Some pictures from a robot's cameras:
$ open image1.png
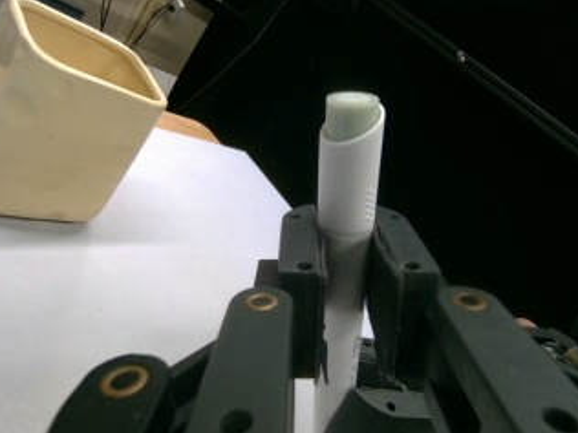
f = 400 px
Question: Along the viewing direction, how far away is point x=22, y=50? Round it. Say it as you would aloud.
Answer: eight inches

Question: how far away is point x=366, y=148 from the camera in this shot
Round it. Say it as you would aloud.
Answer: three inches

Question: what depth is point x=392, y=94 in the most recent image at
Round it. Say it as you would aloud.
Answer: forty-eight inches

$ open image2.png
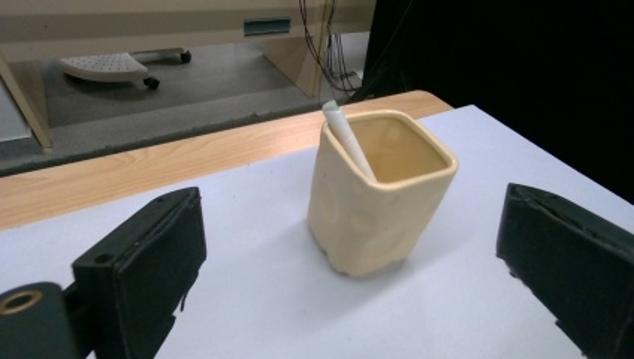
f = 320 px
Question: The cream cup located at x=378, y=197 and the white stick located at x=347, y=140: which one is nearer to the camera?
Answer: the cream cup

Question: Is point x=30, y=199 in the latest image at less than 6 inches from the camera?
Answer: no

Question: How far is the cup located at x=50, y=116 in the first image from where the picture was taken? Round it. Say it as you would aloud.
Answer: eight inches

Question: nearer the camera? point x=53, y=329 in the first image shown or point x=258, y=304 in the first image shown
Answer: point x=258, y=304 in the first image shown

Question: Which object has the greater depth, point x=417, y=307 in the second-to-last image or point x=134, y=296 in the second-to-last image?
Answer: point x=134, y=296 in the second-to-last image

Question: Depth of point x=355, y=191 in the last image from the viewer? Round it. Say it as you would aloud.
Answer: eight inches

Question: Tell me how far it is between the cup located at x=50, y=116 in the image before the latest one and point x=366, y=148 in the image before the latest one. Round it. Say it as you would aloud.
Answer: eight inches

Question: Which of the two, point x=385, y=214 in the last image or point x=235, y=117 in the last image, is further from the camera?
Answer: point x=235, y=117 in the last image

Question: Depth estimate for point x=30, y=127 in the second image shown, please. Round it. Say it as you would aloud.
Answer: forty-five inches

